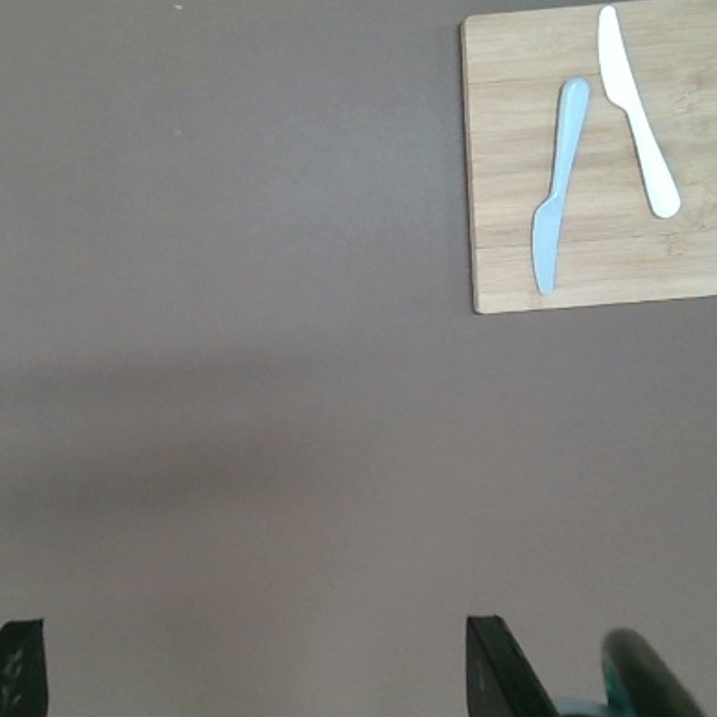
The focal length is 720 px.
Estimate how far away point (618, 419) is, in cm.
63.0
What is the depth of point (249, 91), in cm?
59.0
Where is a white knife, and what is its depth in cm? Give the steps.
Pixel: (620, 85)
Edges: (599, 18), (668, 216)
Size in pixels = sqrt((668 - 599)^2 + (216 - 18)^2) = 210 px
Physical size ≈ 17.0 cm
Distance = focal length * physical size / size in pixels = 720 * 17.0 / 210 = 58.3 cm
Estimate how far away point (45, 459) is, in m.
0.640
